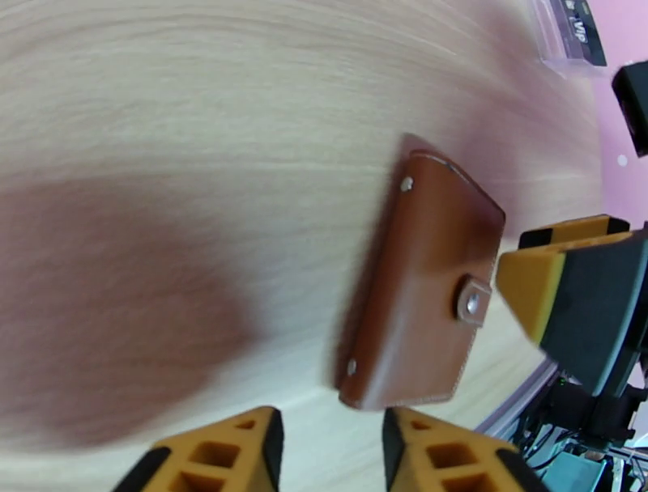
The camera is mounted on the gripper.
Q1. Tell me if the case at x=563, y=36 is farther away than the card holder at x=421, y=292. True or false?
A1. true

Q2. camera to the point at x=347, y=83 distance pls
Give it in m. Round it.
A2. 0.12m

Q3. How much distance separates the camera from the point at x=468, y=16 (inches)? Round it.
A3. 6in

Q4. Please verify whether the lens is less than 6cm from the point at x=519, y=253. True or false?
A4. false

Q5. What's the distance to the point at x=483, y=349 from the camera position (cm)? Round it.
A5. 20cm

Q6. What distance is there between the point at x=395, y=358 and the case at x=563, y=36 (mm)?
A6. 349mm

